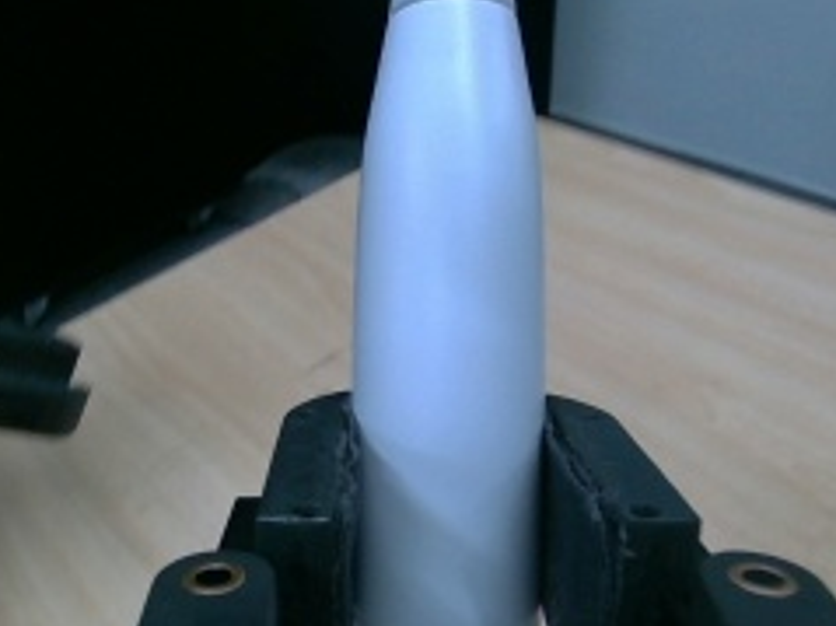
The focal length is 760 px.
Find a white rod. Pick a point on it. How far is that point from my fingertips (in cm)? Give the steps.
Where the fingertips would meet: at (440, 452), depth ~ 11.2 cm
White rod: at (449, 354), depth ~ 8.7 cm
Forward = object depth - fingertip depth = 8.7 - 11.2 = -2.5 cm
Right of the fingertips ~ -0.1 cm
Down from the fingertips ~ -1.3 cm
Total distance = sqrt(forward**2 + right**2 + down**2) = sqrt((-2.5)**2 + (-0.1)**2 + (-1.3)**2) = 2.8 cm
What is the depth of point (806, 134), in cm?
130.4
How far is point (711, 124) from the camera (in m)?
1.415
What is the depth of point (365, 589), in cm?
9.1
